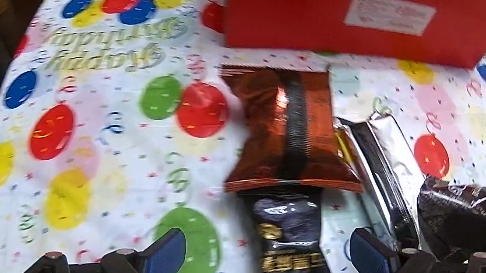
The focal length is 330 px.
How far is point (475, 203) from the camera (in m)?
0.134
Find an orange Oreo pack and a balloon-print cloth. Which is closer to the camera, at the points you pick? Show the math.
Orange Oreo pack: pixel (292, 143), depth ≈ 18.9 cm
Balloon-print cloth: pixel (117, 131), depth ≈ 22.9 cm
Comparison: 18.9 < 22.9
Closer to the camera: orange Oreo pack
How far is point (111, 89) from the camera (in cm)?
24.7
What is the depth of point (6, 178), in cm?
19.8
